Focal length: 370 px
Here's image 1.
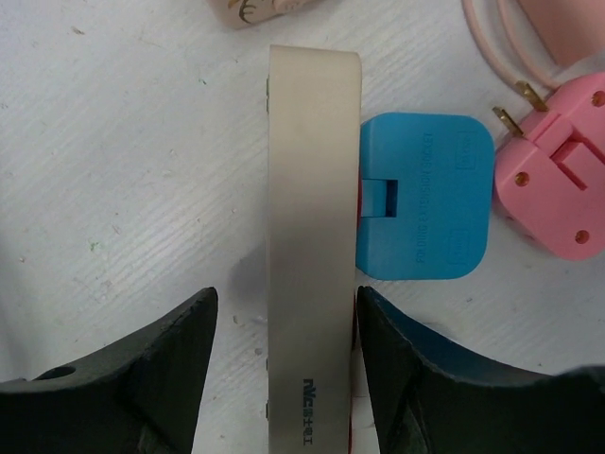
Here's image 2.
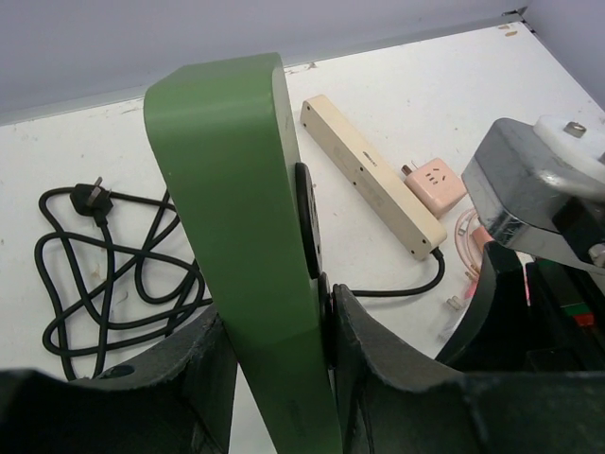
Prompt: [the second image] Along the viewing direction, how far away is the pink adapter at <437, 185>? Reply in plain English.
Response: I'd say 16.9 inches.

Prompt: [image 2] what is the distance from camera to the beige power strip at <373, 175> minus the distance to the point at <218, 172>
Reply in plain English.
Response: Around 14.1 inches, I think.

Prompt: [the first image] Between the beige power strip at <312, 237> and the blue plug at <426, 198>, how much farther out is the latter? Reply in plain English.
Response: Close to 1.0 inches.

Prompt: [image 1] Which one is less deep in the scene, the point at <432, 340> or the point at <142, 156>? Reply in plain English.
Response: The point at <432, 340> is nearer the lens.

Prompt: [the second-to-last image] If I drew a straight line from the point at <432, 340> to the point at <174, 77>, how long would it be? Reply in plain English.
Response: Estimated: 5.5 inches.

